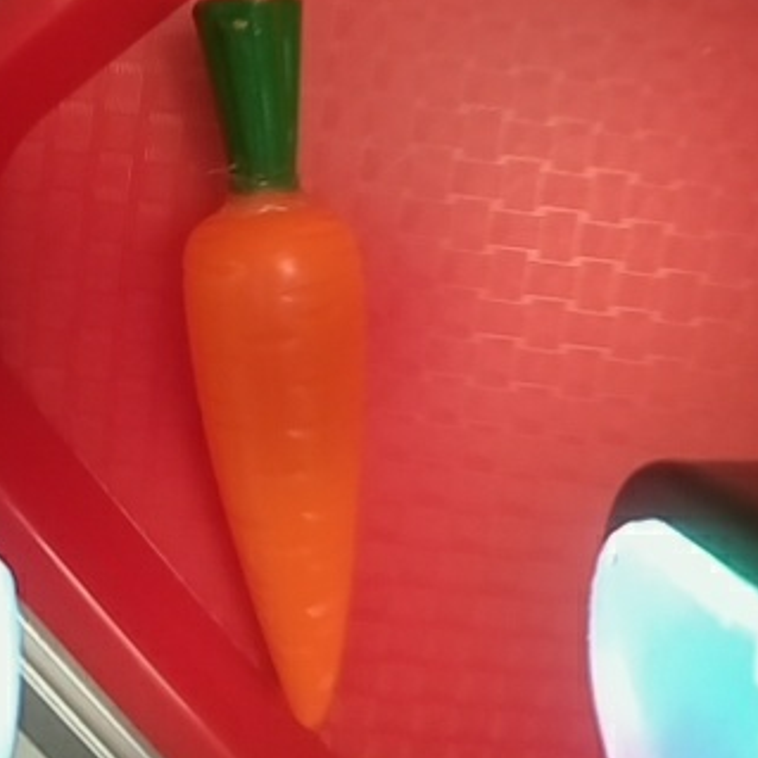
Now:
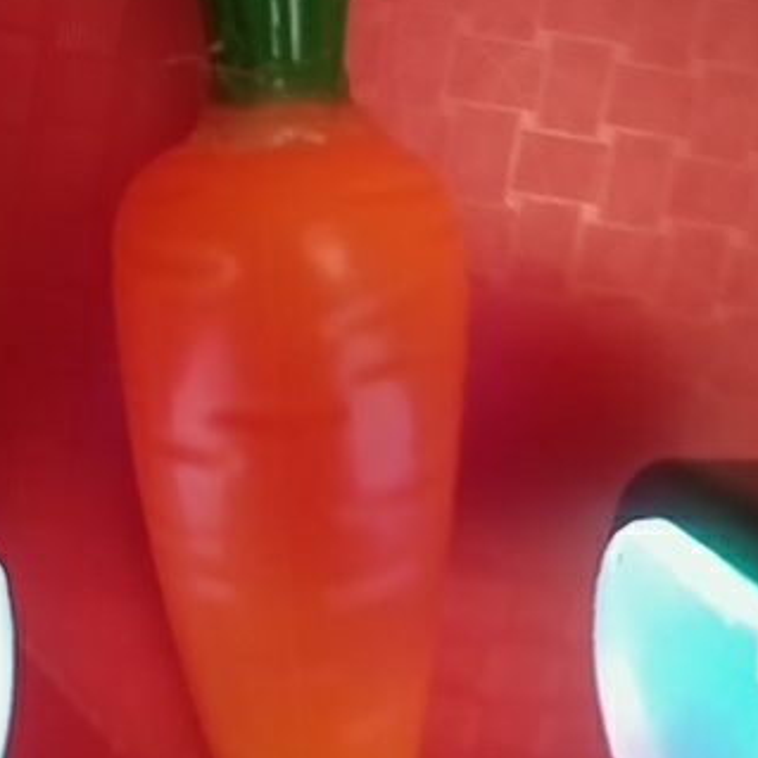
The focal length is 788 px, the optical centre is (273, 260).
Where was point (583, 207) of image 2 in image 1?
[448, 245]
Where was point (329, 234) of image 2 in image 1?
[286, 254]
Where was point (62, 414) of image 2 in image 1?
[145, 371]
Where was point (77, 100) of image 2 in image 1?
[155, 190]
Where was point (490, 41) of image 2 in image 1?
[389, 151]
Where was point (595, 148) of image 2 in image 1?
[453, 210]
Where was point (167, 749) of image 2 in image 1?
[207, 587]
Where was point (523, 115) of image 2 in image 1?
[410, 192]
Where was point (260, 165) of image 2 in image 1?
[256, 225]
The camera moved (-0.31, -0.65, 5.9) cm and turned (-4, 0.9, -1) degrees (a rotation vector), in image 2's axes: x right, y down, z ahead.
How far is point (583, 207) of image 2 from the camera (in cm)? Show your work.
In image 1: (448, 245)
Lens distortion: small
Without the rotation = (448, 245) rotated by (4, -0.9, 1) degrees = (436, 193)
Parallax in x = 436 - 583 = -147 px
Pixels from centre = 436 - 273 = 163 px
Depth = (focal length × move right - pixels from centre × move ahead) / parallax = (788 × (-0.31) - 163 × 5.9) / (-147) = (-244.28 - 961.7) / (-147) = -1205.98 / (-147) = 8.2 cm
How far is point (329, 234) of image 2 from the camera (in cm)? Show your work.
In image 1: (286, 254)
Lens distortion: small
Without the rotation = (286, 254) rotated by (4, -0.9, 1) degrees = (274, 199)
Parallax in x = 274 - 329 = -55 px
Pixels from centre = 274 - 273 = 1 px
Depth = (focal length × move right - pixels from centre × move ahead) / parallax = (788 × (-0.31) - 1 × 5.9) / (-55) = (-244.28 - 5.9) / (-55) = -250.18 / (-55) = 4.5 cm
